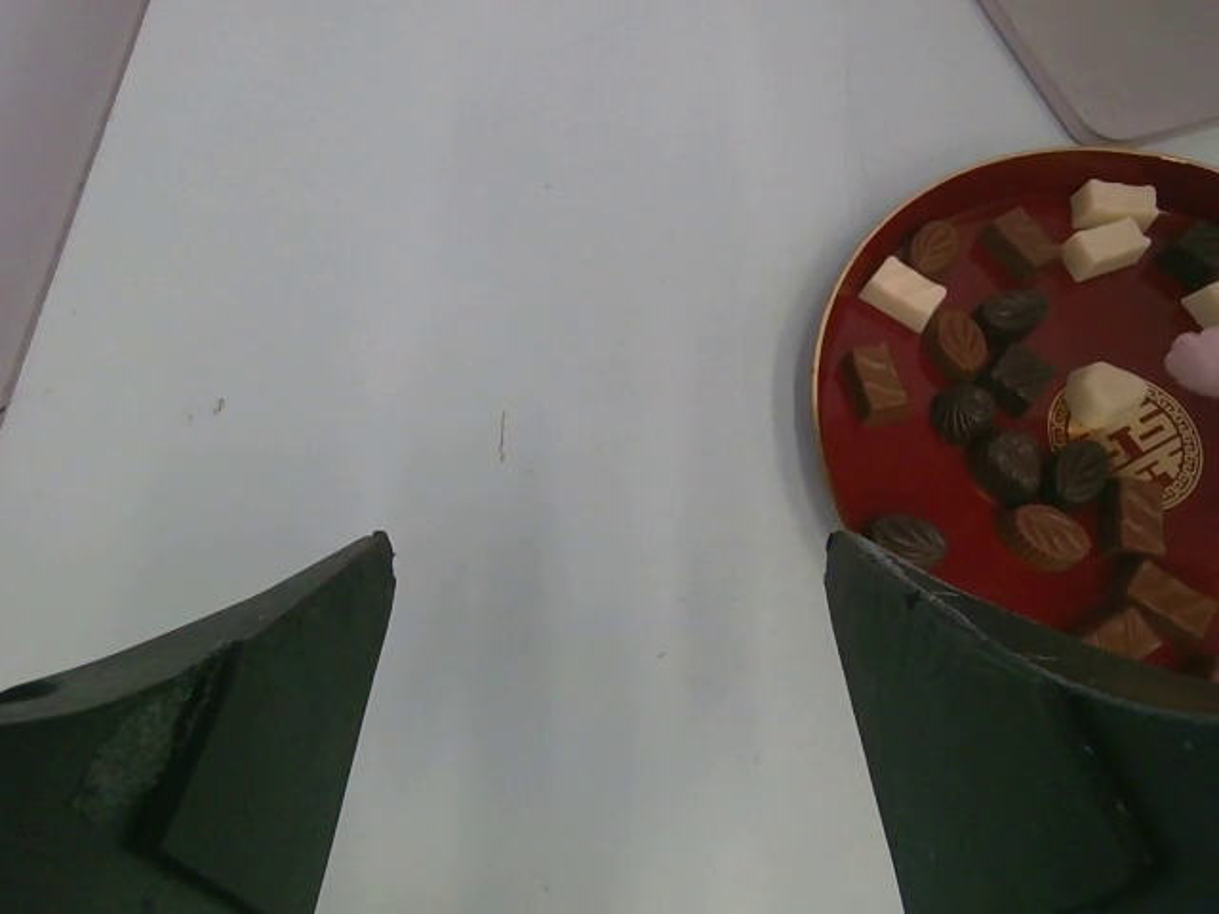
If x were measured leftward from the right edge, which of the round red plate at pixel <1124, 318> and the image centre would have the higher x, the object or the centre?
the centre
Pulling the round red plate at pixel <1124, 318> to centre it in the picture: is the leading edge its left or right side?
left
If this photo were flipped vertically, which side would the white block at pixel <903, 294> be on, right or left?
right
